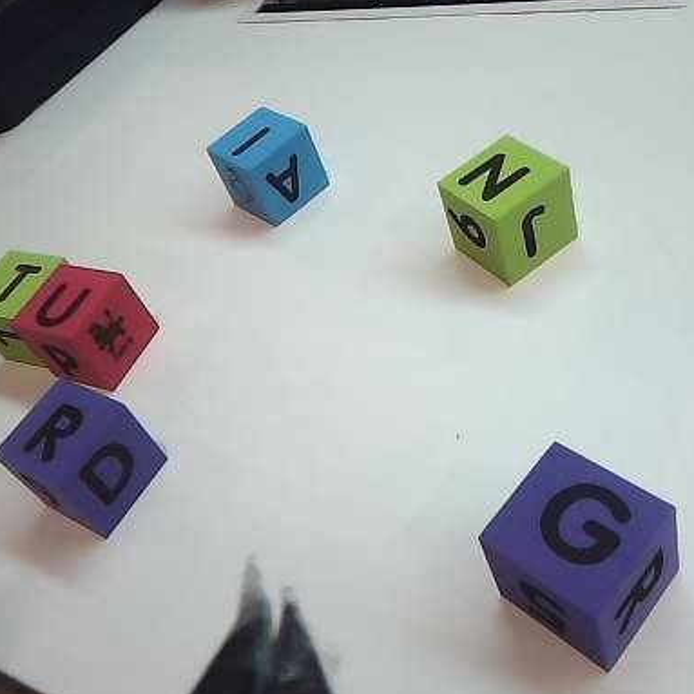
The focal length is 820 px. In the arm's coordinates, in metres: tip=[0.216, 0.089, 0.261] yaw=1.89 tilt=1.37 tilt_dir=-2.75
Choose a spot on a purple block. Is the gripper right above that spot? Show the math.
Purple block: at (578, 544)
Going straight down, the gripper lands: below the picture
Offset right in the picture ≈ 0.033 m
Offset up in the picture ≈ 0.110 m
Picture right, in the arm's axes = (cos(yaw), sin(yaw)) = (cos(1.89), sin(1.89)) = (-0.314, 0.949)
Picture up, in the arm's axes = (-sin(yaw), cos(yaw)) = (-0.949, -0.314)
Move = offset right × picture right + offset up × picture up = 0.033 × (-0.314, 0.949) + 0.110 × (-0.949, -0.314) = (-0.115, -0.003) m
New position = tip + move = (0.216, 0.089) + (-0.115, -0.003) = (0.101, 0.086) m
Length of the move = √((-0.115)² + (-0.003)²) = 0.115 m
Lined up (within 0.02 m)? 0.115 ≥ 0.02, so no
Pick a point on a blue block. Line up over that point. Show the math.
Blue block: at (269, 163)
Going straight down, the gripper lands: below the picture
Offset right in the picture ≈ -0.111 m
Offset up in the picture ≈ 0.391 m
Picture right, in the arm's axes = (cos(yaw), sin(yaw)) = (cos(1.89), sin(1.89)) = (-0.314, 0.949)
Picture up, in the arm's axes = (-sin(yaw), cos(yaw)) = (-0.949, -0.314)
Move = offset right × picture right + offset up × picture up = -0.111 × (-0.314, 0.949) + 0.391 × (-0.949, -0.314) = (-0.336, -0.228) m
New position = tip + move = (0.216, 0.089) + (-0.336, -0.228) = (-0.120, -0.139) m
Length of the move = √((-0.336)² + (-0.228)²) = 0.406 m
Already lined up (within 0.02 m)? 0.406 ≥ 0.02, so no
